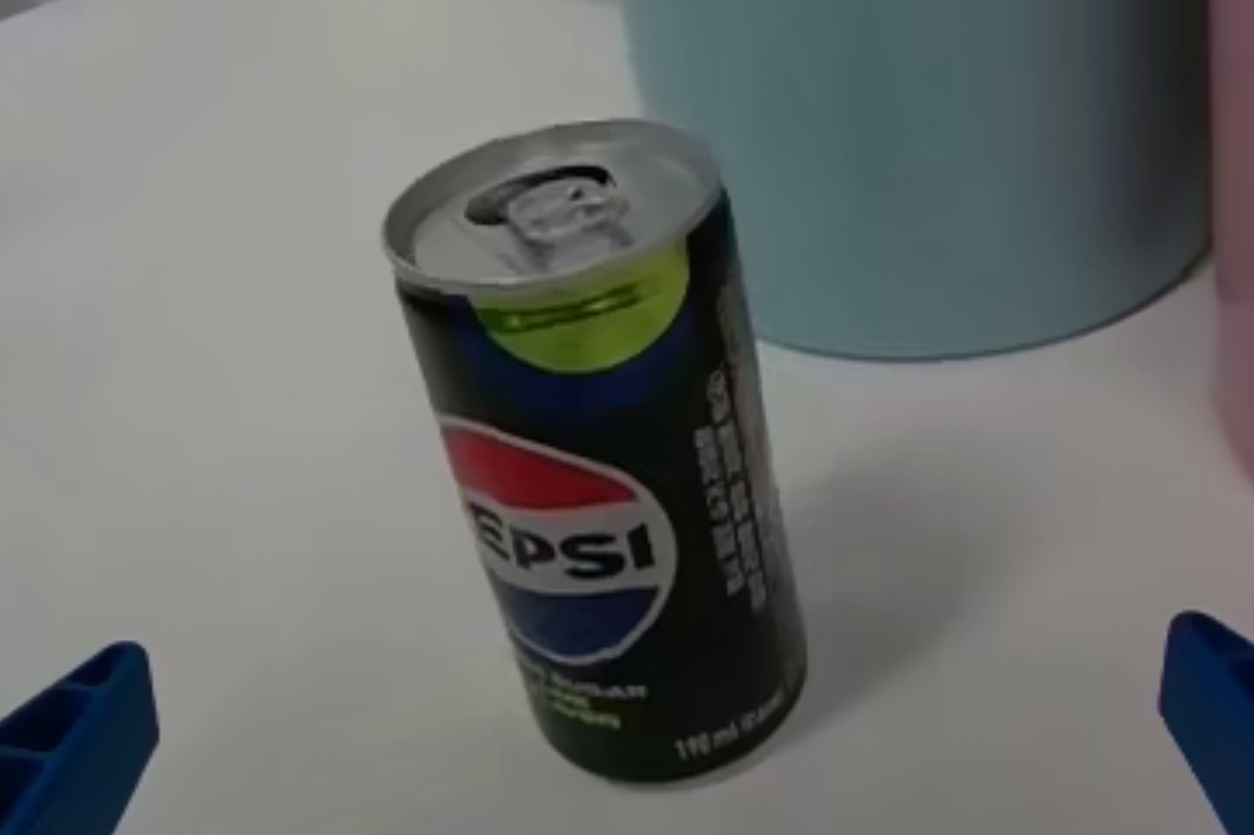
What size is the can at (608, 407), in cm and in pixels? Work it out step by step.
Real size: about 11.0 cm
Edges: (532, 131), (708, 769)
Size in the image = sqrt((708 - 532)^2 + (769 - 131)^2) = 662 px
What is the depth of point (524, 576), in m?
0.212
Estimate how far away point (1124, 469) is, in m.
0.283
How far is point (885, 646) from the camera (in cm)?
25.3
